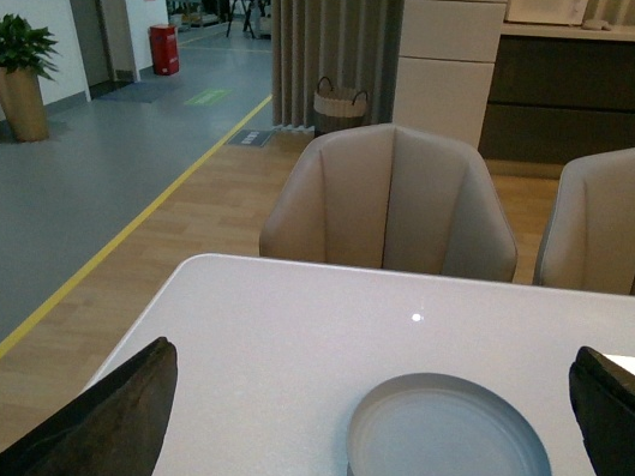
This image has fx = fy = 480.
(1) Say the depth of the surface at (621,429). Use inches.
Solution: 3.2 in
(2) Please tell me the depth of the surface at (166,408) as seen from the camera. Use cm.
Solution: 9.4 cm
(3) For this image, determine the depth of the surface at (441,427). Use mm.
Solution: 511 mm
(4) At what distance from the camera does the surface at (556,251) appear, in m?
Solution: 0.817 m
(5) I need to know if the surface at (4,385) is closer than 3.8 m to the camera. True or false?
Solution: true
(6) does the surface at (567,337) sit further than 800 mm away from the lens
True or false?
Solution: false
